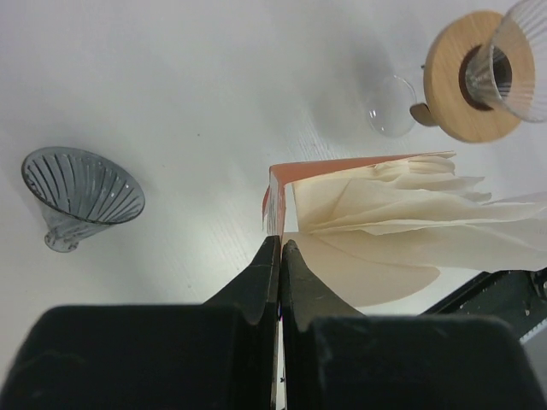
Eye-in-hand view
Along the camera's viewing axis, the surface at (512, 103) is 0.31 meters out.
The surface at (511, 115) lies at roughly 0.32 meters from the camera.
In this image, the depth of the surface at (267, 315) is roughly 0.07 meters.
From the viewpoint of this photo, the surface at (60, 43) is 0.34 meters away.
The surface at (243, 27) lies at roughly 0.39 meters from the camera.
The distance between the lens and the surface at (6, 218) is 0.35 meters.
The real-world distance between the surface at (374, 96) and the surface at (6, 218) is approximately 0.45 meters.
